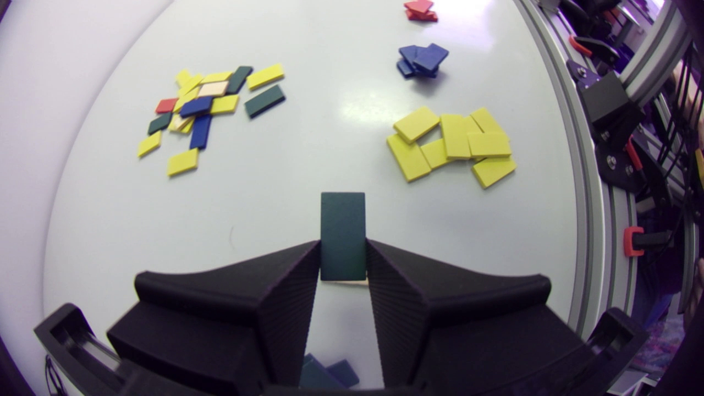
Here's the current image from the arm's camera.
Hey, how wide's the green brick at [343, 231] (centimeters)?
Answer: The green brick at [343, 231]: about 2.6 centimeters.
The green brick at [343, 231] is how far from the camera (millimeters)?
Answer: I'd estimate 142 millimeters.
